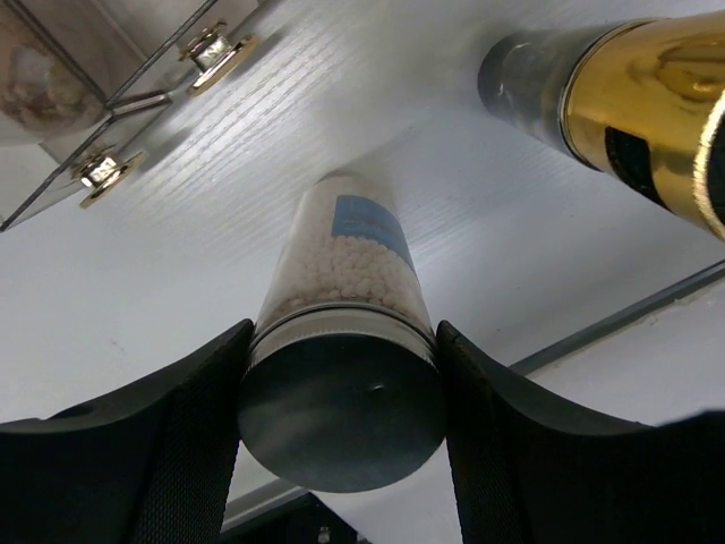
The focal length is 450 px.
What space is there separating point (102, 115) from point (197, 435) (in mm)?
204

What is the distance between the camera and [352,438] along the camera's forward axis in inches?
4.45

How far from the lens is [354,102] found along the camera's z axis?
231mm

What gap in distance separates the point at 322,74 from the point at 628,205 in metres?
0.19

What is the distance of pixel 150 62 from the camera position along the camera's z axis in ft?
0.55

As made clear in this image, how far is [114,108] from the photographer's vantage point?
178 mm

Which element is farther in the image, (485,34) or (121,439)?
(485,34)

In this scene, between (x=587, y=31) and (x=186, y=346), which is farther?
(x=186, y=346)

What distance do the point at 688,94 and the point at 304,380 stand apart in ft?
0.31

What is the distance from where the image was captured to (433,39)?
0.22 meters

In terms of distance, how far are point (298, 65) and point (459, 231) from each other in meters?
0.13

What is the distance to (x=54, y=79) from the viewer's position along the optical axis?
0.627ft

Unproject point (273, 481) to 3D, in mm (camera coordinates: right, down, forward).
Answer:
(-73, 168, 364)

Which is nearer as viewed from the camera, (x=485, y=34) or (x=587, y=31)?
(x=587, y=31)

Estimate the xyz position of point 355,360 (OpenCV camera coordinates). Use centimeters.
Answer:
(-0.2, 2.0, 10.5)

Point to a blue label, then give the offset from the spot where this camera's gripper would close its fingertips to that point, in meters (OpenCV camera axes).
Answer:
(367, 220), offset (0.008, -0.039, 0.028)

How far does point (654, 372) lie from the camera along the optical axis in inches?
11.88

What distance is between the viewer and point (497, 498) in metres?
0.08
